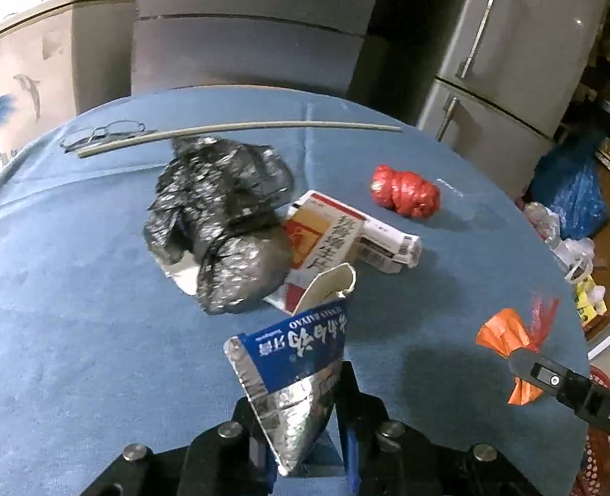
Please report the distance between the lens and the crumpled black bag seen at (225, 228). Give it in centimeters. Close to 15.7 centimeters.
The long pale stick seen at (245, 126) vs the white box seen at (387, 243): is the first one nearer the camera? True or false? false
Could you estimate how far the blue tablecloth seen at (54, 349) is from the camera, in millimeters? Approximately 152 millimeters.
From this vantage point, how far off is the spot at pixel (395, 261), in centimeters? It's 26.1 centimeters away.
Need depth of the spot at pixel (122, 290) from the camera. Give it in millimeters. That's 200 millimeters.
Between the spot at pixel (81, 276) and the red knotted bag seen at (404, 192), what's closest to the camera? The spot at pixel (81, 276) is closest.
